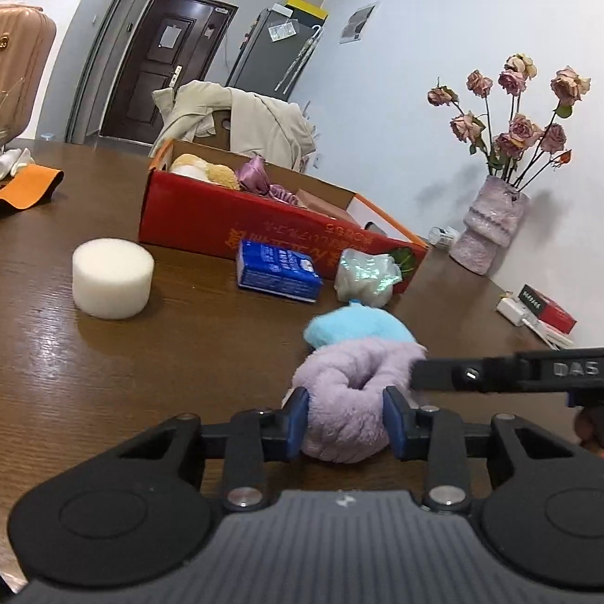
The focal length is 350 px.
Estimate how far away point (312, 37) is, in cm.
229.4
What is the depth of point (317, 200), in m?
0.525
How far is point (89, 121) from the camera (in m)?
2.696
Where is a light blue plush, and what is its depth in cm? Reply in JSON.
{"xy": [353, 327], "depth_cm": 25.1}
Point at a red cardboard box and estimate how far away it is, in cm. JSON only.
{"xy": [274, 222], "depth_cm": 31.9}
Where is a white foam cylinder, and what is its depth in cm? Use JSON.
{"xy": [111, 276], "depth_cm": 17.6}
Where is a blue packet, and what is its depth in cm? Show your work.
Pixel: (276, 272)
Edge pixels: (237, 262), (321, 281)
Size in pixels = sqrt((321 - 237)**2 + (281 - 262)**2) = 86 px
Real size ~ 7.7 cm
Depth = focal length * real size / size in pixels = 350 * 7.7 / 86 = 31.3 cm
